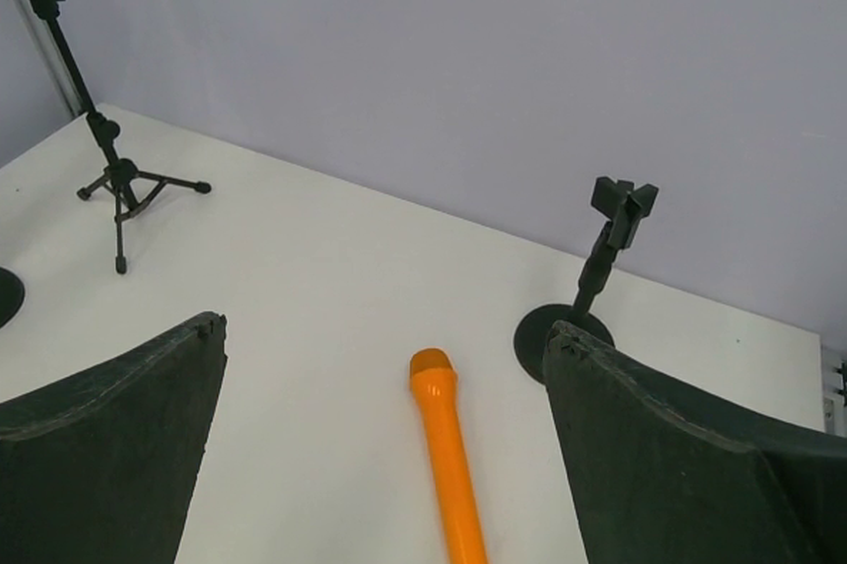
Vertical direction of the orange microphone at (433, 377) from the stand at (626, 204) in the frame: down
The orange microphone at (433, 377), compared to the stand at (626, 204), appears on the left side in the image.
